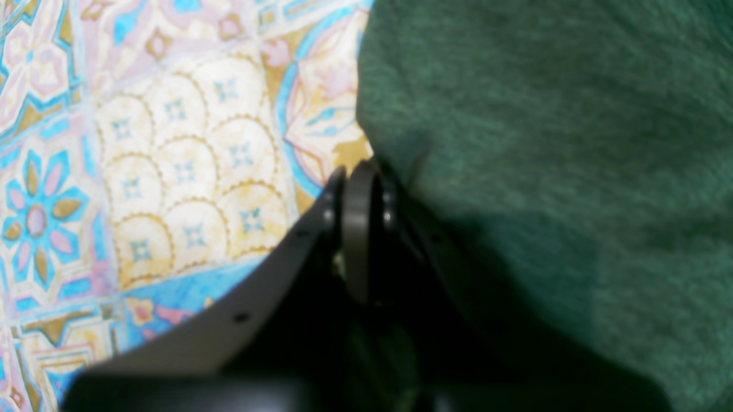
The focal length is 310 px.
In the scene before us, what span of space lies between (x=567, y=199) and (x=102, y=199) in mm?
184

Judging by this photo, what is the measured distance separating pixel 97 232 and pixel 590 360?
0.179m

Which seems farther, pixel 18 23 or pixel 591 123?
pixel 18 23

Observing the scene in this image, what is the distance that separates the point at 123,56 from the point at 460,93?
0.140 m

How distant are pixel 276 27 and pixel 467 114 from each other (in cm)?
8.0

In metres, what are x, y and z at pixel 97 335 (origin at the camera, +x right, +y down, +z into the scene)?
(-0.123, 0.059, 0.141)

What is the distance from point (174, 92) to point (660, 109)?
0.581 feet

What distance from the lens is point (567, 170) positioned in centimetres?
10.2

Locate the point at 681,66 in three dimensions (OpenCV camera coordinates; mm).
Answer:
(101, -45, 99)

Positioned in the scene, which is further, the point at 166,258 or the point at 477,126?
the point at 166,258

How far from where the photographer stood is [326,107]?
120mm

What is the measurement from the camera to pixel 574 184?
3.97 inches

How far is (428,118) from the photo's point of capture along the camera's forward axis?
112mm

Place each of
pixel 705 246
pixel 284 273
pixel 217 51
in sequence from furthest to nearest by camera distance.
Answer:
pixel 217 51
pixel 705 246
pixel 284 273

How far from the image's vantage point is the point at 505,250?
0.327ft

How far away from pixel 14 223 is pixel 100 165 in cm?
5.7

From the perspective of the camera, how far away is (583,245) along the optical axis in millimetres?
102

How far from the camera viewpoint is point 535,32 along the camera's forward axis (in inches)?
4.14

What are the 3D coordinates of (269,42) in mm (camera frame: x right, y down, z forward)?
(-38, -64, 122)

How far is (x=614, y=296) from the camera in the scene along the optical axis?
100 mm

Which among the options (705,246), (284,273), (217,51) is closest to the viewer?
(284,273)

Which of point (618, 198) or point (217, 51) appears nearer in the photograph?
point (618, 198)

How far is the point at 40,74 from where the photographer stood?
0.139 m
